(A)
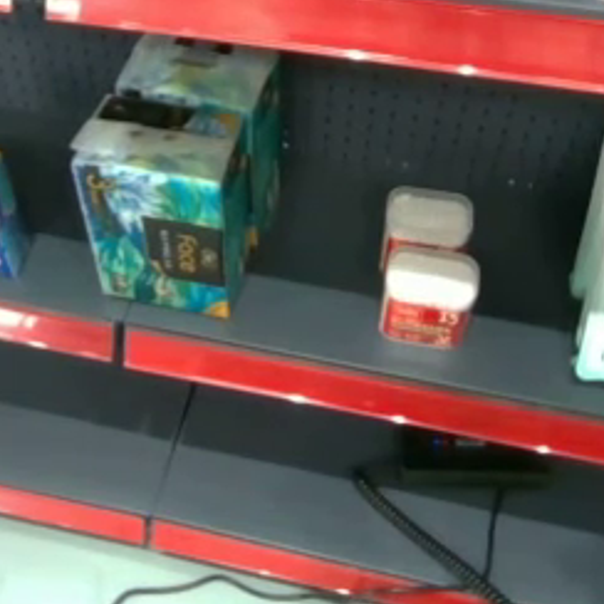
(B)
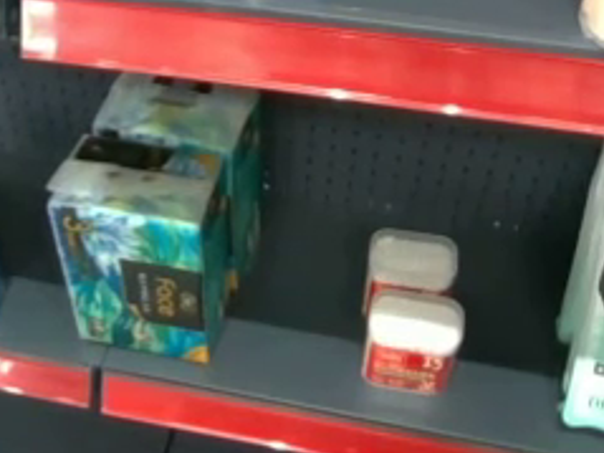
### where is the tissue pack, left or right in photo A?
left

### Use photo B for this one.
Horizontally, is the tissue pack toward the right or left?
left

